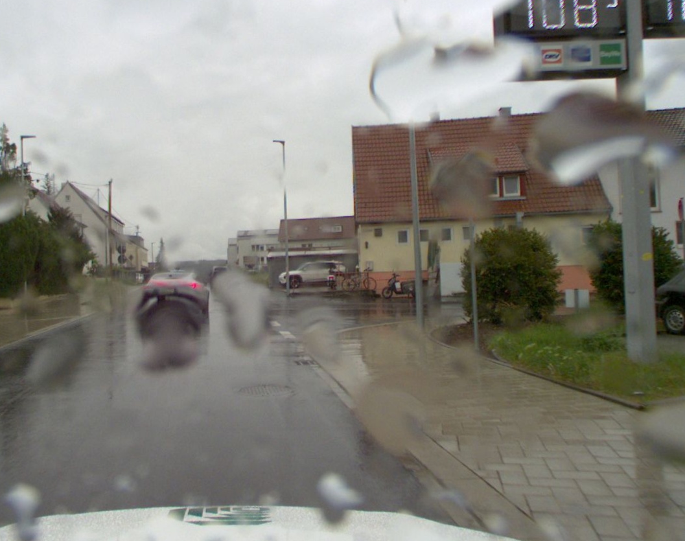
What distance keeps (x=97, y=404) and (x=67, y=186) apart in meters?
73.1

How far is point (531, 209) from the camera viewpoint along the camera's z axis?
33418 mm

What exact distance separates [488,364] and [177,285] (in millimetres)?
12645

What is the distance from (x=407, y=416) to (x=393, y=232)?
27.2 m

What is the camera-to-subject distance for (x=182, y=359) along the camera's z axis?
19.9m

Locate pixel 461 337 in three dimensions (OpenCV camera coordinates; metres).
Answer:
(2.14, 1.29, 13.03)

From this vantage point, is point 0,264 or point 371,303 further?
point 371,303

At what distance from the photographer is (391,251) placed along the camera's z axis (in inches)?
1319

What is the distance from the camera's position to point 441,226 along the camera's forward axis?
110 ft

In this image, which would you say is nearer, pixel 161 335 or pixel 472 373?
pixel 472 373

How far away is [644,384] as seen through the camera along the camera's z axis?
24.7 feet

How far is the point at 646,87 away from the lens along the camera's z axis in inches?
367

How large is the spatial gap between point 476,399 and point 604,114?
3410cm

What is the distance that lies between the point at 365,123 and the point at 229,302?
1708 inches

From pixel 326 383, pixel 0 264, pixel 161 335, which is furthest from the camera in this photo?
pixel 0 264

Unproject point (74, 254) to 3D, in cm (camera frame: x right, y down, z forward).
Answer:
(-1542, -87, 3353)

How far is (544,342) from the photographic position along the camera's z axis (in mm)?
10212

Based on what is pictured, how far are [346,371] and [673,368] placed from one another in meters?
3.84

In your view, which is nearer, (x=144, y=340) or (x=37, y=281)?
(x=144, y=340)

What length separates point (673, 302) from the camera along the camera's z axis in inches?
586

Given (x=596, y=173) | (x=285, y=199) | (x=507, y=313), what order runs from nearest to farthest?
1. (x=507, y=313)
2. (x=285, y=199)
3. (x=596, y=173)

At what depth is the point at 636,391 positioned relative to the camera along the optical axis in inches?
287

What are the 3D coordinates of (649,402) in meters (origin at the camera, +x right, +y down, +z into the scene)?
(2.83, 1.26, 6.84)
